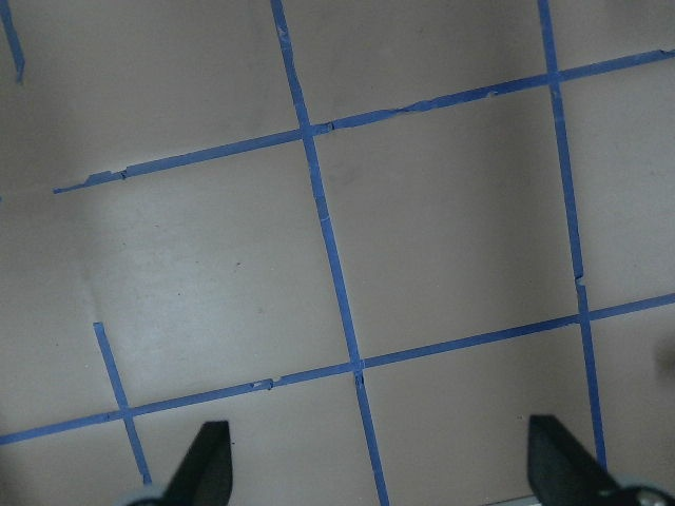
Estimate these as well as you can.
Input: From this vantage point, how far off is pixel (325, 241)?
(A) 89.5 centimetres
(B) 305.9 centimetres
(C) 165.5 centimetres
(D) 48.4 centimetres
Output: (D) 48.4 centimetres
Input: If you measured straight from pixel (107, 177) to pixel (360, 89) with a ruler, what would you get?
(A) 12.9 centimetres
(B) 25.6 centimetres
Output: (B) 25.6 centimetres
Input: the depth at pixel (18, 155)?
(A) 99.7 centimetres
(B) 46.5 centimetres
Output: (B) 46.5 centimetres
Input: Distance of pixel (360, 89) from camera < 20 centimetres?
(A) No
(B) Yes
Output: (A) No
